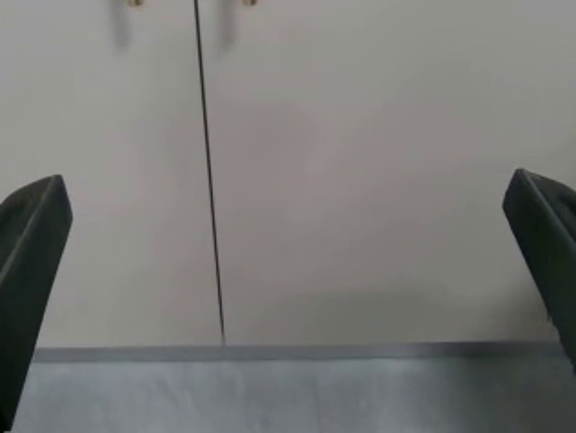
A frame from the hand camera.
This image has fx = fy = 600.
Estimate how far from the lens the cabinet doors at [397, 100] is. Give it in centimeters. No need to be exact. About 50 centimeters
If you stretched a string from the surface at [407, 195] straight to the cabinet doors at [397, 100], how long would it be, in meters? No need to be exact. About 0.11 meters
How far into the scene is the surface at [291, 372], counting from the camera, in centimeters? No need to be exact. About 82 centimeters
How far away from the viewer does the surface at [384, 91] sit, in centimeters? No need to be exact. About 49 centimeters
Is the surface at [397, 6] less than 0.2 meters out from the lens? No
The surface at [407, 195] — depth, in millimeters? About 569 millimeters
